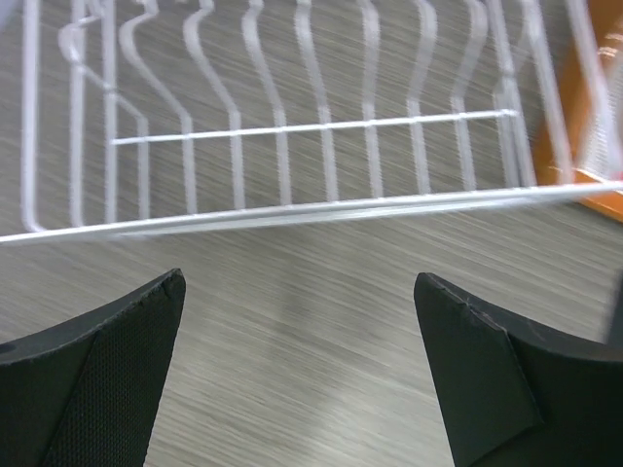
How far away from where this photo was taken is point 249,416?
24.0 cm

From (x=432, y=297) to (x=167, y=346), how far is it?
0.094m

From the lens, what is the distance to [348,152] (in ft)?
0.895

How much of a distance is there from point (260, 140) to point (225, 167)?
0.104 ft

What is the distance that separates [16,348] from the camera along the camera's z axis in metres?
0.077

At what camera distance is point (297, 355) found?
0.248 meters

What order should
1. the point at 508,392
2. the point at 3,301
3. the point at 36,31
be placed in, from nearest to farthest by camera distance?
the point at 508,392 → the point at 3,301 → the point at 36,31

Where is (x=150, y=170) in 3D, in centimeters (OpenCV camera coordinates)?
(-11.3, -4.5, 26.5)

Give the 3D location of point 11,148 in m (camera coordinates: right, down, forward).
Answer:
(-0.210, -0.061, 0.264)

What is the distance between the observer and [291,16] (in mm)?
291

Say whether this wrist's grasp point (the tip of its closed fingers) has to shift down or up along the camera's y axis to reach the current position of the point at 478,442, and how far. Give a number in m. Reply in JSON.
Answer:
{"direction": "down", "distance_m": 0.036}

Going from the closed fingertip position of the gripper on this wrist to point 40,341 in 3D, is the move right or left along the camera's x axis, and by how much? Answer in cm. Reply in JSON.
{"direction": "left", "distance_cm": 5.5}

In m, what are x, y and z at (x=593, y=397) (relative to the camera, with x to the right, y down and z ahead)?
(0.045, 0.026, 0.060)

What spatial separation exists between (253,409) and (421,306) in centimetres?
15.0

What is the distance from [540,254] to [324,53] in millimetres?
214

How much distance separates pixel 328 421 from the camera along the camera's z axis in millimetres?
241

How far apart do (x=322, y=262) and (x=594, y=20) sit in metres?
0.257

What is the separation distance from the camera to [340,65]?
28.5 centimetres

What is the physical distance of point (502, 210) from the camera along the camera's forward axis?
0.270 m

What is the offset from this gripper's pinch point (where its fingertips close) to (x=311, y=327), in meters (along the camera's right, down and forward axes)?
(0.002, 0.042, 0.102)

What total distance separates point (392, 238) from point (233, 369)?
0.136 m

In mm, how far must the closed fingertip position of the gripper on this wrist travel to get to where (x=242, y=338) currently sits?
118

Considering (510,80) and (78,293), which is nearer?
(78,293)

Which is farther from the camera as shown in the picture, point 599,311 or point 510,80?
point 510,80

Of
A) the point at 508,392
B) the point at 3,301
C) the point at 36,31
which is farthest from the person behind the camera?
the point at 36,31

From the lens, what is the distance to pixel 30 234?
0.245 m

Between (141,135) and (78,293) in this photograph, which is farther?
(141,135)
